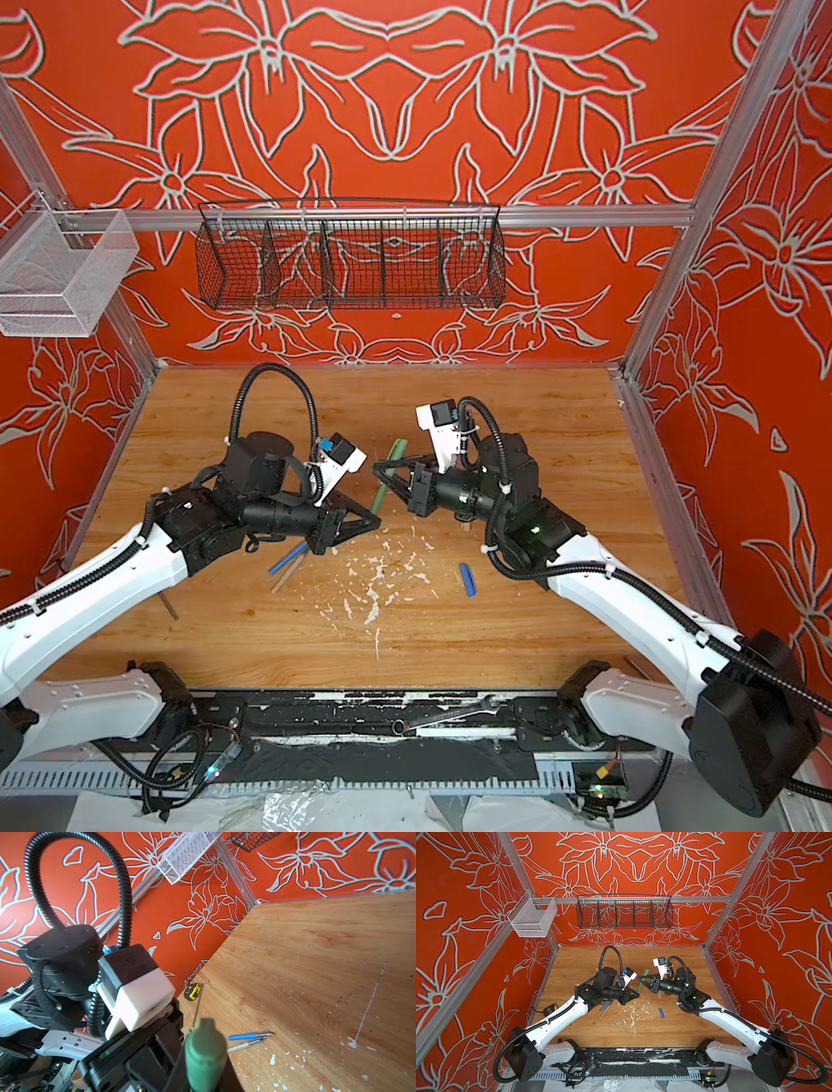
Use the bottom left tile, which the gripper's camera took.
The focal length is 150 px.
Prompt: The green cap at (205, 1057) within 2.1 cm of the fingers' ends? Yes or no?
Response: no

